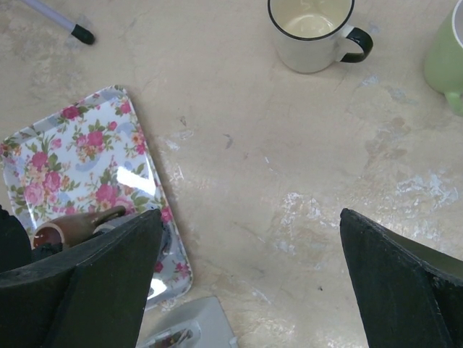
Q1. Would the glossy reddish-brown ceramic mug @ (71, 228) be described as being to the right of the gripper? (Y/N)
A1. N.

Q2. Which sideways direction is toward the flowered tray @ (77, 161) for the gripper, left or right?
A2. Left.

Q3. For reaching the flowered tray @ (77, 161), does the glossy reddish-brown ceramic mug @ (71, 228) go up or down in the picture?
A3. Up.

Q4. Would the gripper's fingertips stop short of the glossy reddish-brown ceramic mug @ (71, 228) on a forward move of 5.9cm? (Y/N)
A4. Y.

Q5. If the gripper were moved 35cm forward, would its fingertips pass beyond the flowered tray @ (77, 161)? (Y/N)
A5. Y.

